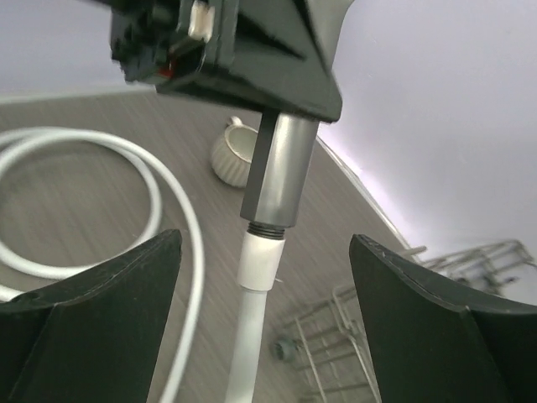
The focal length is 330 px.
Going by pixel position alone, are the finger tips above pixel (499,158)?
No.
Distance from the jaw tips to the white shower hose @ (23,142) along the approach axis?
0.257 meters.
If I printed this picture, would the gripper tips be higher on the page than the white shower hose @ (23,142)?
No.
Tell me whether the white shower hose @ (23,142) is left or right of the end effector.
Left.
